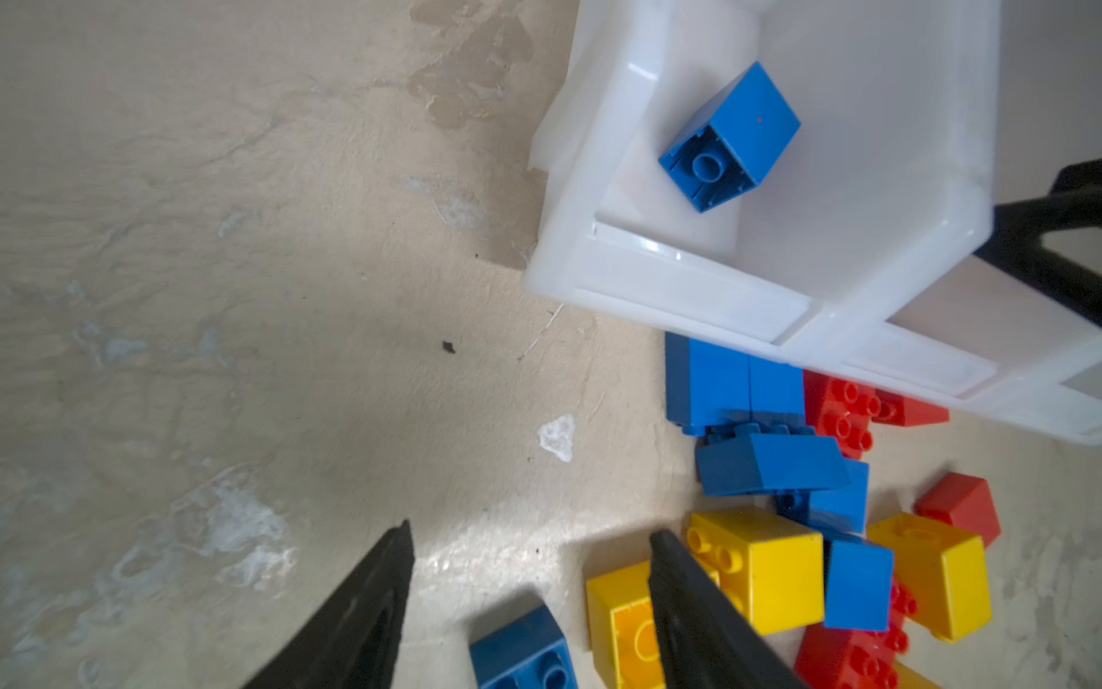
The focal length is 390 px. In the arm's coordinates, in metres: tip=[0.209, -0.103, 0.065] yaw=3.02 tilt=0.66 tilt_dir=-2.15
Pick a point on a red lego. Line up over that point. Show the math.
Red lego: pixel (958, 500)
Where the gripper would land: (484, 496)
Gap right in the picture ≈ 0.267 m
Gap up in the picture ≈ -0.024 m
Picture right, in the arm's axes = (cos(yaw), sin(yaw)) = (cos(3.02), sin(3.02)) = (-0.993, 0.121)
Picture up, in the arm's axes = (-sin(yaw), cos(yaw)) = (-0.121, -0.993)
Move = gap right · picture right + gap up · picture up = 0.267 · (-0.993, 0.121) + (-0.024) · (-0.121, -0.993) = (-0.262, 0.056) m
New position = tip + move = (0.209, -0.103) + (-0.262, 0.056) = (-0.053, -0.047) m
Distance to move = √((-0.262)² + 0.056²) = 0.268 m
Lined up before moving (within 0.02 m)? 0.268 ≥ 0.02, so no
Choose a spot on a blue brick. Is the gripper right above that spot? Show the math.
Blue brick: pixel (778, 463)
Where the gripper would land: (484, 496)
Gap right in the picture ≈ 0.112 m
Gap up in the picture ≈ 0.009 m
Picture right, in the arm's axes = (cos(yaw), sin(yaw)) = (cos(3.02), sin(3.02)) = (-0.993, 0.121)
Picture up, in the arm's axes = (-sin(yaw), cos(yaw)) = (-0.121, -0.993)
Move = gap right · picture right + gap up · picture up = 0.112 · (-0.993, 0.121) + 0.009 · (-0.121, -0.993) = (-0.112, 0.005) m
New position = tip + move = (0.209, -0.103) + (-0.112, 0.005) = (0.097, -0.098) m
Distance to move = √((-0.112)² + 0.005²) = 0.112 m
Lined up (within 0.02 m)? 0.112 ≥ 0.02, so no
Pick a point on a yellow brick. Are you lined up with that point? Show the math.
Yellow brick: pixel (939, 553)
Where the gripper would land: (484, 496)
Gap right in the picture ≈ 0.213 m
Gap up in the picture ≈ -0.037 m
Picture right, in the arm's axes = (cos(yaw), sin(yaw)) = (cos(3.02), sin(3.02)) = (-0.993, 0.121)
Picture up, in the arm's axes = (-sin(yaw), cos(yaw)) = (-0.121, -0.993)
Move = gap right · picture right + gap up · picture up = 0.213 · (-0.993, 0.121) + (-0.037) · (-0.121, -0.993) = (-0.207, 0.063) m
New position = tip + move = (0.209, -0.103) + (-0.207, 0.063) = (0.002, -0.040) m
Distance to move = √((-0.207)² + 0.063²) = 0.216 m
Lined up (within 0.02 m)? 0.216 ≥ 0.02, so no
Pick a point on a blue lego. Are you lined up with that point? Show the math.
Blue lego: pixel (721, 156)
Where the gripper would land: (484, 496)
Gap right in the picture ≈ 0.090 m
Gap up in the picture ≈ 0.125 m
Picture right, in the arm's axes = (cos(yaw), sin(yaw)) = (cos(3.02), sin(3.02)) = (-0.993, 0.121)
Picture up, in the arm's axes = (-sin(yaw), cos(yaw)) = (-0.121, -0.993)
Move = gap right · picture right + gap up · picture up = 0.090 · (-0.993, 0.121) + 0.125 · (-0.121, -0.993) = (-0.104, -0.113) m
New position = tip + move = (0.209, -0.103) + (-0.104, -0.113) = (0.105, -0.216) m
Distance to move = √((-0.104)² + (-0.113)²) = 0.154 m
Lined up (within 0.02 m)? 0.154 ≥ 0.02, so no
